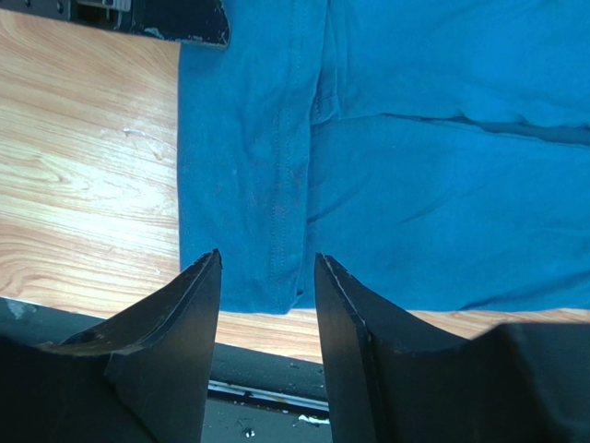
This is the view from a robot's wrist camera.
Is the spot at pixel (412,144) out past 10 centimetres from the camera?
yep

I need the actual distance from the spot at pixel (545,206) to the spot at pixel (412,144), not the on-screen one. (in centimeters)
9.2 centimetres

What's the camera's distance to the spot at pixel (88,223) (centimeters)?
23.1 centimetres

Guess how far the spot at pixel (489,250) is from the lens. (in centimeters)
25.2 centimetres

